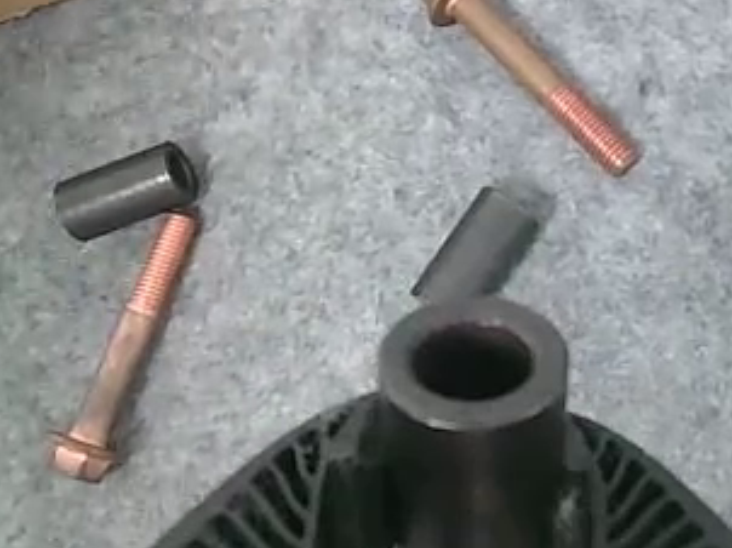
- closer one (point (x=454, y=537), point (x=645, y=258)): Point (x=454, y=537)
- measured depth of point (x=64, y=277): 0.33 metres
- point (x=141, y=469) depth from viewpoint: 0.31 metres
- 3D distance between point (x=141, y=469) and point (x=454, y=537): 0.20 metres
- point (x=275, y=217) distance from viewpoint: 0.31 metres
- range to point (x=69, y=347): 0.32 metres
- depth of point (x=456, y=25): 0.30 metres
